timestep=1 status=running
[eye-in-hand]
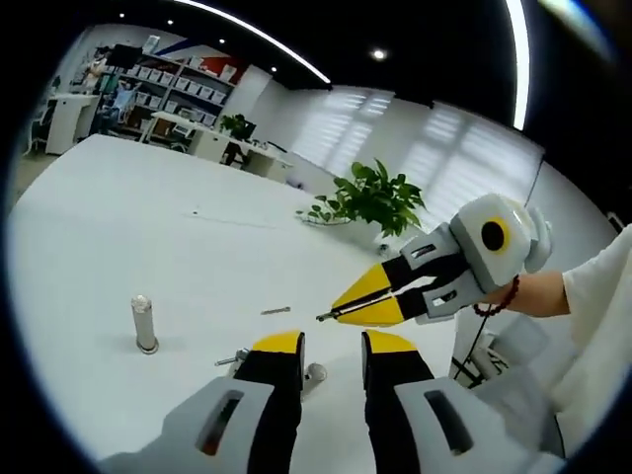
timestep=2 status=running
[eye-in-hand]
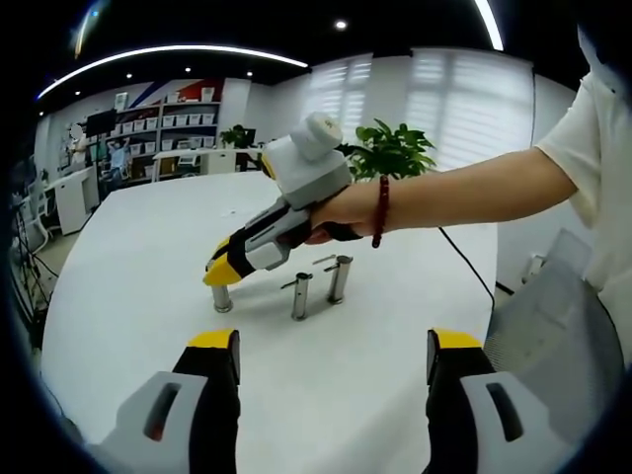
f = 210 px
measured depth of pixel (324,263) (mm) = 363
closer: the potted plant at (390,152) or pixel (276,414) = pixel (276,414)
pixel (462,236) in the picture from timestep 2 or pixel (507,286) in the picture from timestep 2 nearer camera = pixel (462,236) in the picture from timestep 2
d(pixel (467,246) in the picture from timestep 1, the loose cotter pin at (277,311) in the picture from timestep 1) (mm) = 264
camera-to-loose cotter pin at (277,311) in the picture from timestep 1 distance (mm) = 295
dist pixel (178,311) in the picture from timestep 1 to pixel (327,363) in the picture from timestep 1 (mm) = 206
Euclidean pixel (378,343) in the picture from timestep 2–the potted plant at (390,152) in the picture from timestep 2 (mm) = 717
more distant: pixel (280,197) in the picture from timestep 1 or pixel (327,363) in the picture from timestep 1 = pixel (280,197) in the picture from timestep 1
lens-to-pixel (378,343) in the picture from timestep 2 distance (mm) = 223
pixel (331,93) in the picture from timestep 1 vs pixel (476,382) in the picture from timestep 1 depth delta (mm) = 2385
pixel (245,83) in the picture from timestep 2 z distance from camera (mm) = 3960
